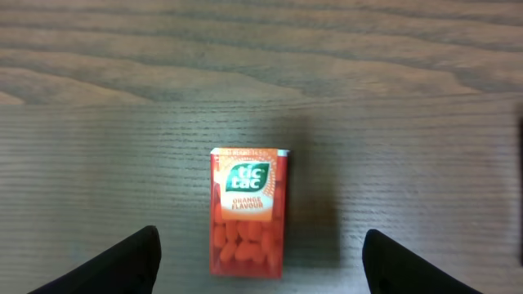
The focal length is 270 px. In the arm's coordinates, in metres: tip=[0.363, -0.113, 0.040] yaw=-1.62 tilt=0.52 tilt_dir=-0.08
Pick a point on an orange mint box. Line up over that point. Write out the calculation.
Orange mint box: pixel (248, 168)
Going straight down, the gripper lands at: (259, 225)
Offset right in the image ≈ -0.005 m
Offset up in the image ≈ 0.028 m
Image right, in the arm's axes = (cos(yaw), sin(yaw)) = (cos(-1.62), sin(-1.62)) = (-0.049, -0.999)
Image up, in the arm's axes = (-sin(yaw), cos(yaw)) = (0.999, -0.049)
Move = offset right * image right + offset up * image up = -0.005 * (-0.049, -0.999) + 0.028 * (0.999, -0.049) = (0.028, 0.004) m
Goal = tip + move = (0.363, -0.113) + (0.028, 0.004) = (0.391, -0.109) m
Length of the move = sqrt(0.028^2 + 0.004^2) = 0.028 m
Lined up to begin with (within 0.02 m)? 0.028 >= 0.02, so no
